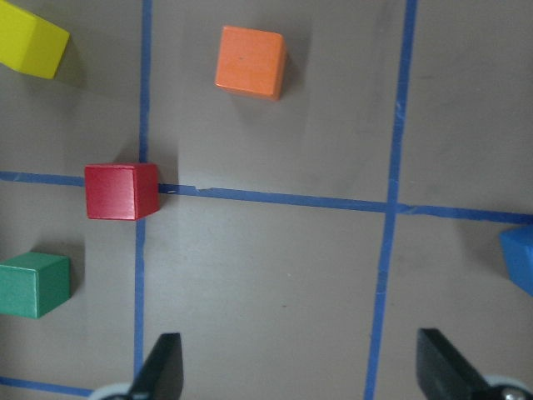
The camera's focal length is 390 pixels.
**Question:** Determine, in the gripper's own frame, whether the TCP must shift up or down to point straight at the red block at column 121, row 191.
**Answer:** up

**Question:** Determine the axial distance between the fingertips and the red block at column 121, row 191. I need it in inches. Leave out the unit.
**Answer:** 6.8

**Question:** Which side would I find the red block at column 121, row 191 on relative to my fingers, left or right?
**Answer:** left

